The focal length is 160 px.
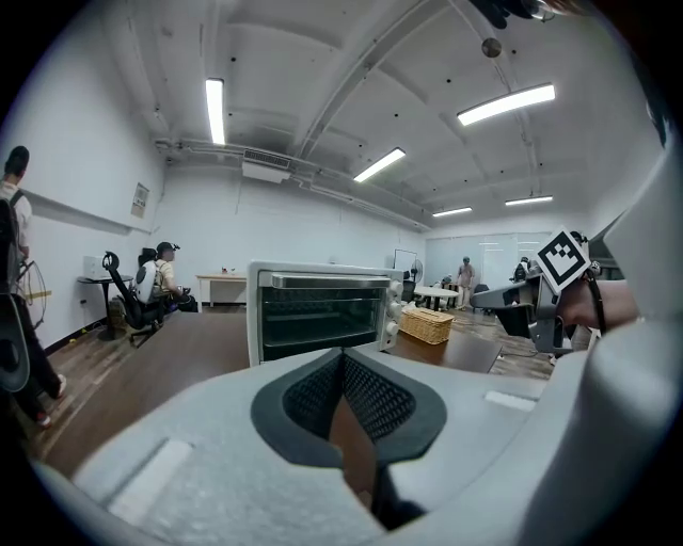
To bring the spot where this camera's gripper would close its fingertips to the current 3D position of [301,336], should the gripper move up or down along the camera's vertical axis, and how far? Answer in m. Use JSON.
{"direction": "down", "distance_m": 0.112}

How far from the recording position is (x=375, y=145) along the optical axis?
9.650ft

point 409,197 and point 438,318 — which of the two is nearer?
point 438,318

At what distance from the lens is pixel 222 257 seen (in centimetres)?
298.3

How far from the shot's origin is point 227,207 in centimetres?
295.8

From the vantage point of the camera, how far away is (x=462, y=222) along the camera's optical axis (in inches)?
192.35

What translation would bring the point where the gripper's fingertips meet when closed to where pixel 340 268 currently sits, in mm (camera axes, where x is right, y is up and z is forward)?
(-7, 62, 261)

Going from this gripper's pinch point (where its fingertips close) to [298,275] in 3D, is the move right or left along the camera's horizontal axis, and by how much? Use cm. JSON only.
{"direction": "left", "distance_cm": 9.5}

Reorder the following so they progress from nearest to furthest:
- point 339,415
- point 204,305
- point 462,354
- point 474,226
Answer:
point 339,415, point 462,354, point 204,305, point 474,226

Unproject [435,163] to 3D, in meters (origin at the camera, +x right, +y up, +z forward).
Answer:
(2.360, 2.689, 3.218)

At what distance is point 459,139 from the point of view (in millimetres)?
2266

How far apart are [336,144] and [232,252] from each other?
10.653ft

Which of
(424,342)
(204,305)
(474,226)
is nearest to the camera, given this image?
(424,342)

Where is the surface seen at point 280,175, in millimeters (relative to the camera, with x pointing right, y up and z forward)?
(-1278, 2046, 3003)

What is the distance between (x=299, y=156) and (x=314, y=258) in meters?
2.387

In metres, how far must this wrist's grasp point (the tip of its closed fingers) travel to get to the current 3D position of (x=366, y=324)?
0.407

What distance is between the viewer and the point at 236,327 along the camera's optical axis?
558 millimetres

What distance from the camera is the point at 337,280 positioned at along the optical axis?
328mm

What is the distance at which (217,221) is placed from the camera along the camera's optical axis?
2870 mm

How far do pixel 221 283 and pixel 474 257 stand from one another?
7.182m

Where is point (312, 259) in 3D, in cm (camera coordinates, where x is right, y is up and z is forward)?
(-71.4, 30.7, 399.4)

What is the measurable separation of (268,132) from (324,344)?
12.284 ft

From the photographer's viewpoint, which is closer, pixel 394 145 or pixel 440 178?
pixel 394 145

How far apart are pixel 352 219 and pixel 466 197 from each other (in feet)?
13.576

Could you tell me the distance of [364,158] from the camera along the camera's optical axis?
134.43 inches

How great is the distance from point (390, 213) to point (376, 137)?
2.394m

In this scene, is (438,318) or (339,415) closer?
(339,415)
